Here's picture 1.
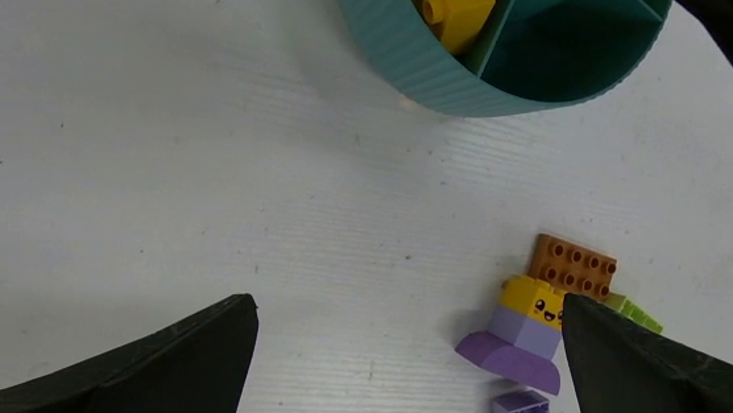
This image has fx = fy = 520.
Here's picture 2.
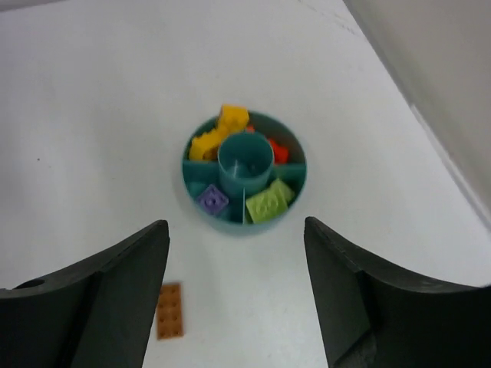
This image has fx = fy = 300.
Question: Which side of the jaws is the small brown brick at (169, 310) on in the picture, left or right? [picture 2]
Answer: left

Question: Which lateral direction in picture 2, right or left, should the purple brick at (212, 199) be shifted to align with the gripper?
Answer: right

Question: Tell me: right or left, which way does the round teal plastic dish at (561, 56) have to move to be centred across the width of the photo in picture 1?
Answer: left

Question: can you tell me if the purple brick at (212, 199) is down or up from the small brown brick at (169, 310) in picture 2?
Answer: up

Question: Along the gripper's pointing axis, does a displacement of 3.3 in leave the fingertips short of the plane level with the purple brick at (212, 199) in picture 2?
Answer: yes

